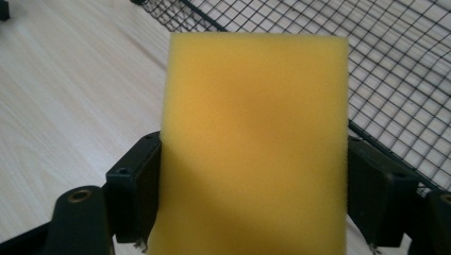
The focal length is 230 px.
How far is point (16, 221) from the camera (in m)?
0.21
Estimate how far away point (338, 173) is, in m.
0.08
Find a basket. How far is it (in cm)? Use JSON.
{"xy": [393, 80], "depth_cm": 21.5}
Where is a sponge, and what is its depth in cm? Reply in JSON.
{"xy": [255, 143], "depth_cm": 8.0}
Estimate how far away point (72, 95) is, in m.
0.24
